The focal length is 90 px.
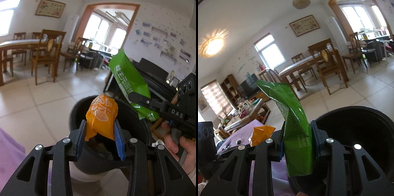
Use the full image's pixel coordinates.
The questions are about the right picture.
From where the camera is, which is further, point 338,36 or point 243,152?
point 338,36

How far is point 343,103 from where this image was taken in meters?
1.316

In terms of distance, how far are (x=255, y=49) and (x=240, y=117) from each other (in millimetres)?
2765

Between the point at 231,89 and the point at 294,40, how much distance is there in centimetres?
361.2

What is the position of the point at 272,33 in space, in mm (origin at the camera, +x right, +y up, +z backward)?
(-937, 2468, -2860)

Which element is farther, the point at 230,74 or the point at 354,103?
the point at 230,74

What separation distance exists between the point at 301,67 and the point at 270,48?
2165mm

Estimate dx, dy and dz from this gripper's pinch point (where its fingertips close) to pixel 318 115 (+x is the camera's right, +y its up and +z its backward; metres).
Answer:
(0.346, -0.235, -1.289)

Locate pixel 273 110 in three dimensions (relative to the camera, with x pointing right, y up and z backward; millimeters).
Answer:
(-624, -353, -2520)

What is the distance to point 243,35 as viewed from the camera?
2855 millimetres

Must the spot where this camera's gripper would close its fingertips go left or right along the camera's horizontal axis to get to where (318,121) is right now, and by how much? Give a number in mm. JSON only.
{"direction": "right", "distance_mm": 62}

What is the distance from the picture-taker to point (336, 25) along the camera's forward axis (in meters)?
2.177

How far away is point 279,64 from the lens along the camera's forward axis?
3.409 meters

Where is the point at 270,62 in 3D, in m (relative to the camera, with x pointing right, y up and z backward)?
(-1.002, 1.392, -3.424)

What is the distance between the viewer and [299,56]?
3053 millimetres

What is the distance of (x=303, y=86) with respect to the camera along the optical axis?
2330 mm

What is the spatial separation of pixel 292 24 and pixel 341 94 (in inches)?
118.24

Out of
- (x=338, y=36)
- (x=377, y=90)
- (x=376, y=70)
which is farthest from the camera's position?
(x=338, y=36)

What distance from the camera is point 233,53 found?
3.199 metres

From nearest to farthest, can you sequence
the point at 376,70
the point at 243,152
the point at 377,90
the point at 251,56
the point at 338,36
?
the point at 243,152 → the point at 377,90 → the point at 376,70 → the point at 338,36 → the point at 251,56

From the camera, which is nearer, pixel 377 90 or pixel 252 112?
pixel 377 90

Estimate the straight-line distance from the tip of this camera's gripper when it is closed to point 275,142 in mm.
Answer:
56

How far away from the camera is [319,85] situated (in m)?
2.387

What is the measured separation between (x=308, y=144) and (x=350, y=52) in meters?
2.994

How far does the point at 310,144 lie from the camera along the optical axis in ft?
0.261

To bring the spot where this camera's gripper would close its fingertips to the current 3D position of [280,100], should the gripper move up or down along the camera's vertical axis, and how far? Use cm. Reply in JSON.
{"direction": "up", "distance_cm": 3.9}

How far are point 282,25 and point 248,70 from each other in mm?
2303
